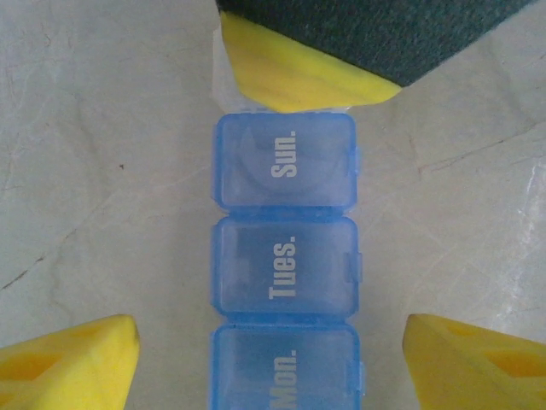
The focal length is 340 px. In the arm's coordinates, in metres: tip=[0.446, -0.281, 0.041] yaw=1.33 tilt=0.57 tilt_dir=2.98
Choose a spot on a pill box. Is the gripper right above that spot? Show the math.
Pill box: pixel (284, 256)
Where the gripper would land: (271, 333)
Gap right in the image ~ 0.004 m
Gap up in the image ~ 0.021 m
Image right, in the arm's axes = (cos(yaw), sin(yaw)) = (cos(1.33), sin(1.33)) = (0.238, 0.971)
Image up, in the arm's axes = (-sin(yaw), cos(yaw)) = (-0.971, 0.238)
Move = gap right * image right + gap up * image up = 0.004 * (0.238, 0.971) + 0.021 * (-0.971, 0.238) = (-0.019, 0.009) m
Goal = tip + move = (0.446, -0.281) + (-0.019, 0.009) = (0.427, -0.272) m
Distance to move = sqrt((-0.019)**2 + 0.009**2) = 0.021 m
Lined up (within 0.02 m)? 0.021 >= 0.02, so no
